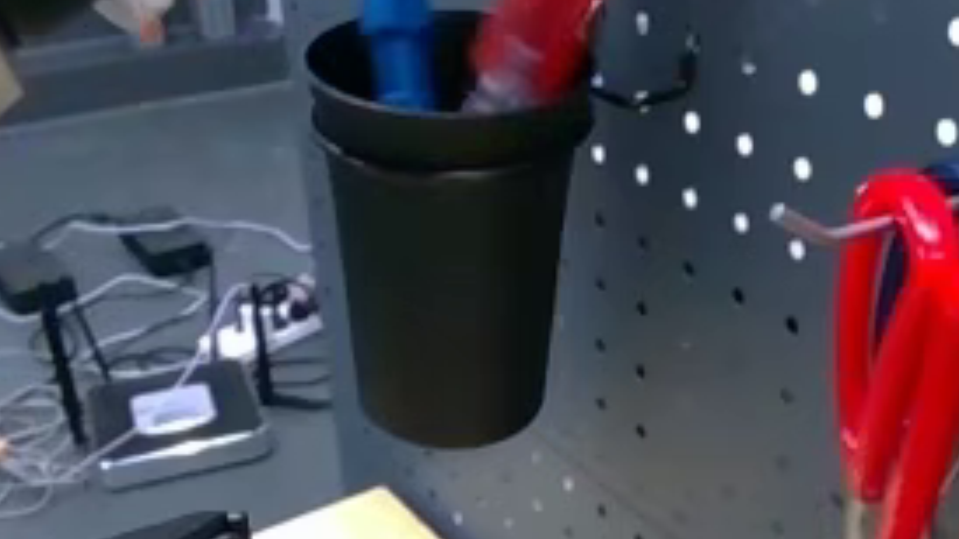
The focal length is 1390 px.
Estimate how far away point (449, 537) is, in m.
0.656
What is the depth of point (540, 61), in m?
0.357
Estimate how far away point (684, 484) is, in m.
0.463
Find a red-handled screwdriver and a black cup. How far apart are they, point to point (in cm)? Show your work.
Red-handled screwdriver: at (530, 50), depth ≈ 35.6 cm
Black cup: at (442, 197), depth ≈ 35.7 cm
Difference across the image ≈ 4.4 cm
Depth difference = 35.7 - 35.6 = 0.1 cm
Total distance = √(difference across the image² + depth difference²) = √(4.4² + 0.1²) = 4.4 cm
